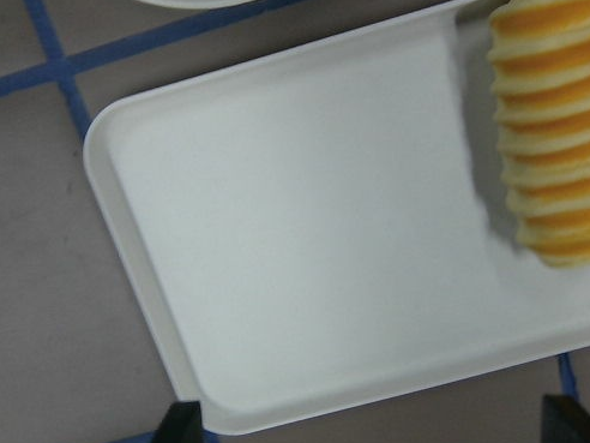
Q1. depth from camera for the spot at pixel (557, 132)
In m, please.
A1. 0.271 m

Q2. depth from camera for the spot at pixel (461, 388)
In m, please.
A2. 0.367 m

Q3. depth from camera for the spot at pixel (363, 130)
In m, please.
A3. 0.314 m

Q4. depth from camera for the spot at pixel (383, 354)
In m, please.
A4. 0.360 m

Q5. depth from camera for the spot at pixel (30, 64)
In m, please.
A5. 0.311 m

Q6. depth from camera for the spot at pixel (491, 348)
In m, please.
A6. 0.354 m

